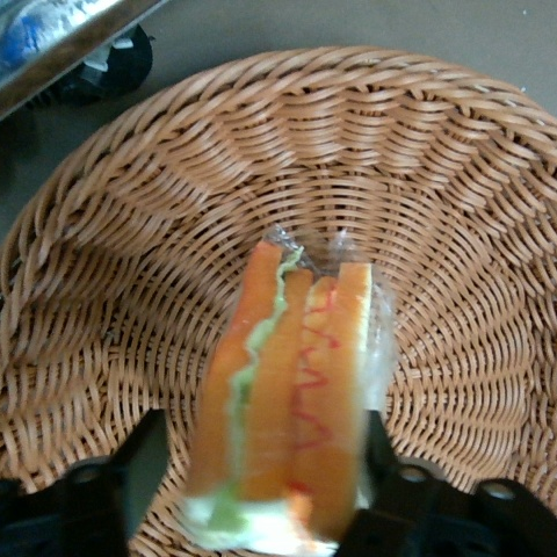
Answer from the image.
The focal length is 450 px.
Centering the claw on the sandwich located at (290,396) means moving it one centimetre right and three centimetres up.
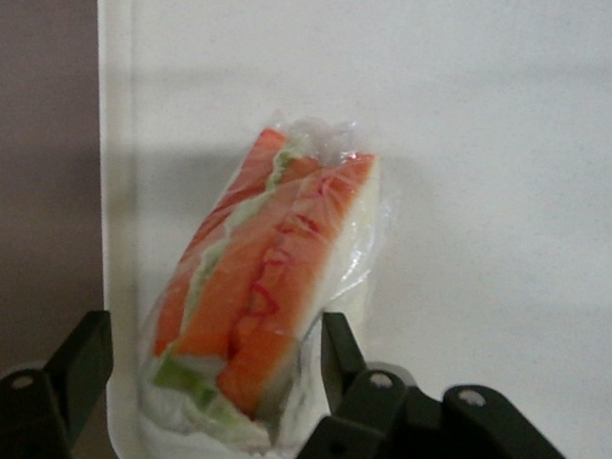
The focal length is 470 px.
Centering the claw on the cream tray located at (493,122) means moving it eleven centimetres right and seven centimetres up.
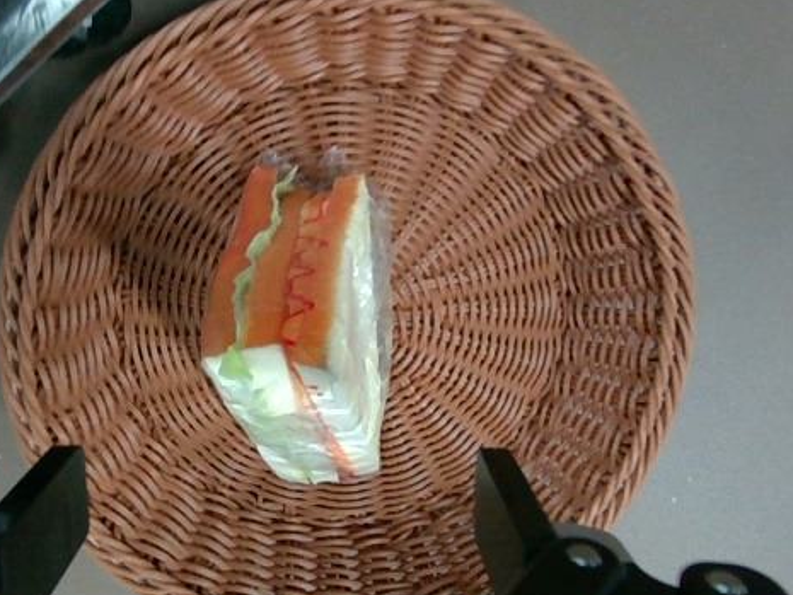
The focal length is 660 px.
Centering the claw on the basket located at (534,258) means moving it eleven centimetres right and two centimetres up.
